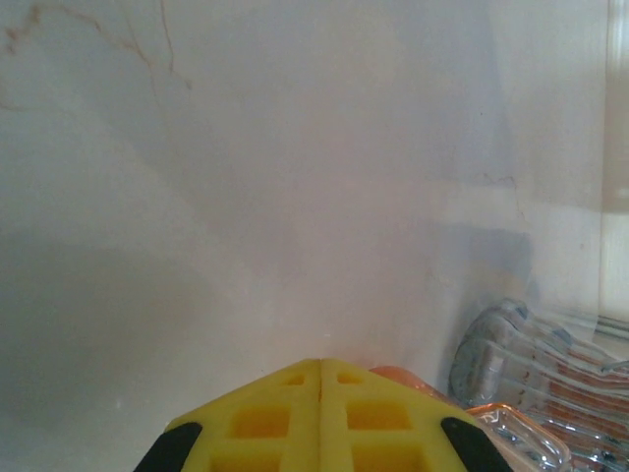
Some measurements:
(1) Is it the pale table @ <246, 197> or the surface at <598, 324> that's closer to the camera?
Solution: the pale table @ <246, 197>
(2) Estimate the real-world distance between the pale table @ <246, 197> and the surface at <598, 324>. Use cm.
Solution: 99.5 cm
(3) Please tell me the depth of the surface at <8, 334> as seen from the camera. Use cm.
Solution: 7.2 cm
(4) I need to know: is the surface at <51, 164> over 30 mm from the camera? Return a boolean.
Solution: true
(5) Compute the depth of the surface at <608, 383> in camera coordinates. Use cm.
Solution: 19.9 cm
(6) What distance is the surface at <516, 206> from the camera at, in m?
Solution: 0.283 m
